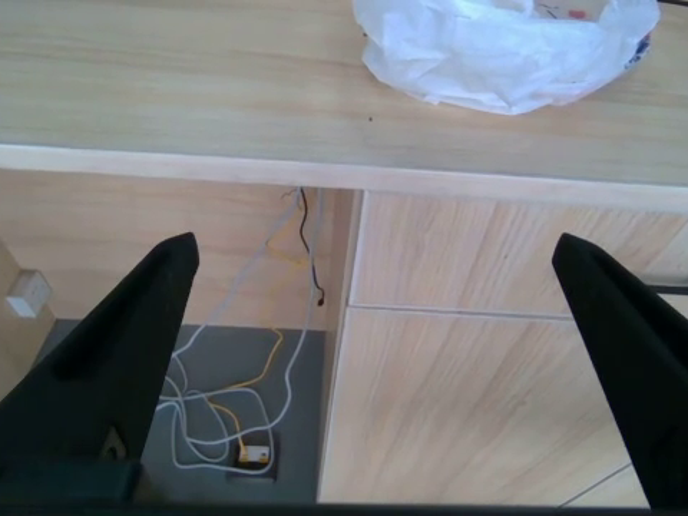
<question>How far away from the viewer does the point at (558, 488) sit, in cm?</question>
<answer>Depth: 73.9 centimeters.</answer>
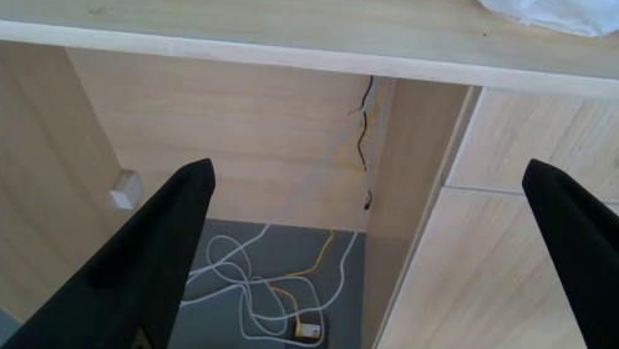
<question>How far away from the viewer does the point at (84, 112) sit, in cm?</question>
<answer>Depth: 101.3 centimeters.</answer>
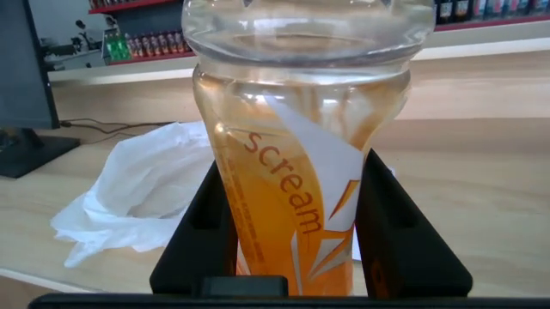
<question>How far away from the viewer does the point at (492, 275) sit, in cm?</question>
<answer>Depth: 27.5 centimeters.</answer>
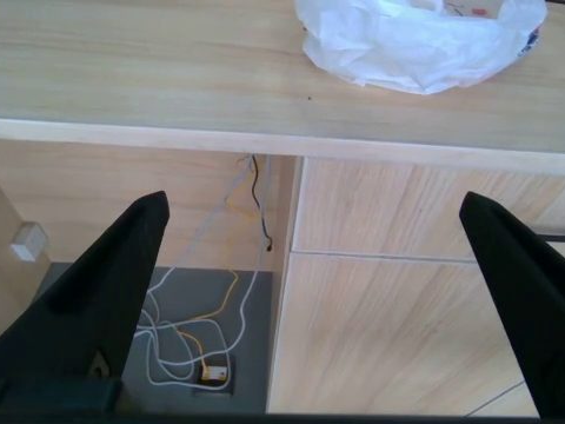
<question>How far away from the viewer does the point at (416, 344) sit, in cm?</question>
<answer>Depth: 54.8 centimeters.</answer>
